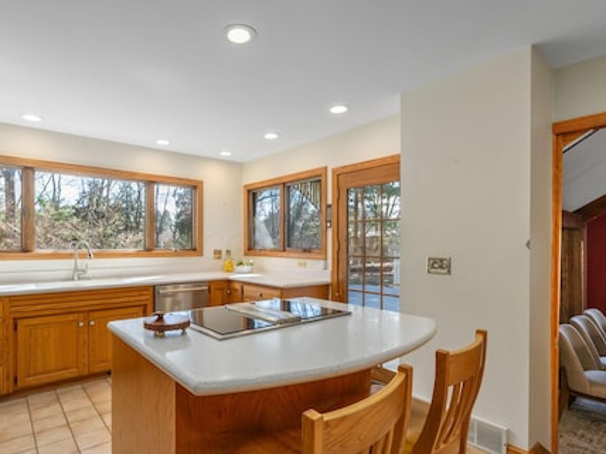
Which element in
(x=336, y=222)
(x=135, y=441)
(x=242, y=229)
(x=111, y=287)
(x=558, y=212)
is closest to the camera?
(x=135, y=441)

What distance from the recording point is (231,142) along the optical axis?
4.03m

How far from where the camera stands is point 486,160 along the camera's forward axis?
2.39m

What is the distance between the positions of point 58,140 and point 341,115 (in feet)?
9.20

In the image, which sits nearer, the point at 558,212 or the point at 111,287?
the point at 558,212

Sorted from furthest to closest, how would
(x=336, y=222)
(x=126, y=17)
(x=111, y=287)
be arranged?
(x=336, y=222) > (x=111, y=287) > (x=126, y=17)

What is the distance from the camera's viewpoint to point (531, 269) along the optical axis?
2207 millimetres

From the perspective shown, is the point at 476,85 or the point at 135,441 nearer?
the point at 135,441

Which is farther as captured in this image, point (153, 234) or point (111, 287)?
point (153, 234)

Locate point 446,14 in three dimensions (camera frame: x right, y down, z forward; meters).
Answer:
(0.68, -1.03, 1.93)

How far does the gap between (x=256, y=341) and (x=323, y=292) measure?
257 cm

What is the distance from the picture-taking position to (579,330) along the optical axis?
141 inches

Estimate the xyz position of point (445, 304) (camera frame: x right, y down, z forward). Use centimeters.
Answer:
(92, 52, 252)

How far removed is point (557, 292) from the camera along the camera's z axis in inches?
95.3

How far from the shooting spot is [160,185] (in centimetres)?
432

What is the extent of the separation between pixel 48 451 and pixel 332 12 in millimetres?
2986

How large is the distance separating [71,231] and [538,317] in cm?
404

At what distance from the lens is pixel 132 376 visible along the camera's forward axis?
1.31 m

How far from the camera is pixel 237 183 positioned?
499cm

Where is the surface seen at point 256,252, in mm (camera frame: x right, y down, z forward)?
(-633, 347, 4788)

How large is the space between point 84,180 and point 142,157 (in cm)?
68

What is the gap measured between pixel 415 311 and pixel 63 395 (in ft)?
9.64

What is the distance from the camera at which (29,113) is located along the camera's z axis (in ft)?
9.77
